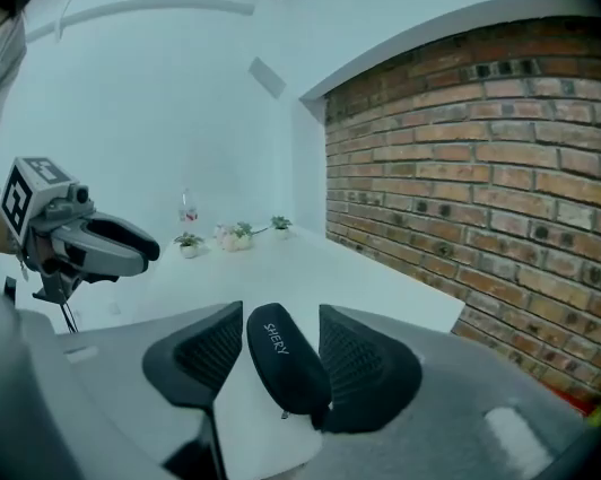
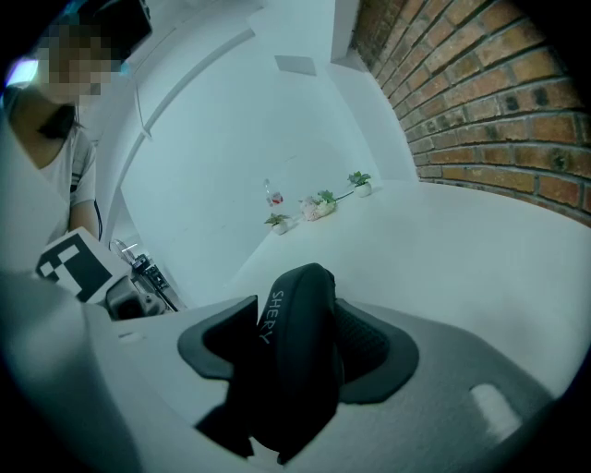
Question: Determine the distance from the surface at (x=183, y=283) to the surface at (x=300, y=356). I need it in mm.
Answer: About 1686 mm.

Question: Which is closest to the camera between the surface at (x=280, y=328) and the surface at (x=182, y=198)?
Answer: The surface at (x=280, y=328).

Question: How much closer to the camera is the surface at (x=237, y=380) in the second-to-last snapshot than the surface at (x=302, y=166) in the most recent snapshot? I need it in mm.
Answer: 559 mm.

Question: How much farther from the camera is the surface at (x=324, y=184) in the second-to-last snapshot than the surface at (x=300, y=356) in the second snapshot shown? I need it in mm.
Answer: 813 mm.

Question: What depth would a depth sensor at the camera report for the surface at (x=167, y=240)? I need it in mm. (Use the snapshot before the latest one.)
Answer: About 699 mm.

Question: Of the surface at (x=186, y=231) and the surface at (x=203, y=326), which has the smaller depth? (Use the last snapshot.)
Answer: The surface at (x=203, y=326).

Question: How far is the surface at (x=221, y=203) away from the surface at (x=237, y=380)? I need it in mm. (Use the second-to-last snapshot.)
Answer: About 777 mm.

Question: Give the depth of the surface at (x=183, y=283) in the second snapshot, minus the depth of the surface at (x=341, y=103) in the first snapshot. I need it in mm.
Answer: 543 mm.

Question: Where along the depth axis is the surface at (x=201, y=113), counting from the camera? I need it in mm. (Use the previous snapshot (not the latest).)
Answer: About 613 mm.

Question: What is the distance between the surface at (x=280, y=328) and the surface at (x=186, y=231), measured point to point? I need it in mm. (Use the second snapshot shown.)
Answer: About 1260 mm.

